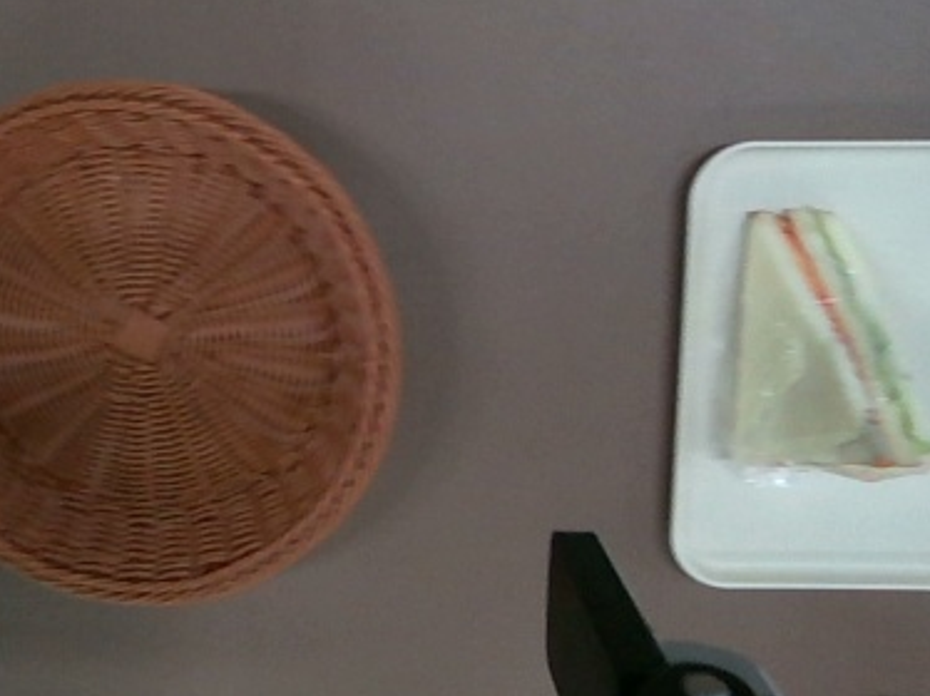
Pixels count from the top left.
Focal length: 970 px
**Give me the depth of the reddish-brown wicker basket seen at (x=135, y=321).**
~0.559 m

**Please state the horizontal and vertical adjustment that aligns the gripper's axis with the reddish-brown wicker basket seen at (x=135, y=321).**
0.107 m left and 0.062 m down

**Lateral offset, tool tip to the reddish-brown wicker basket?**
0.107 m left

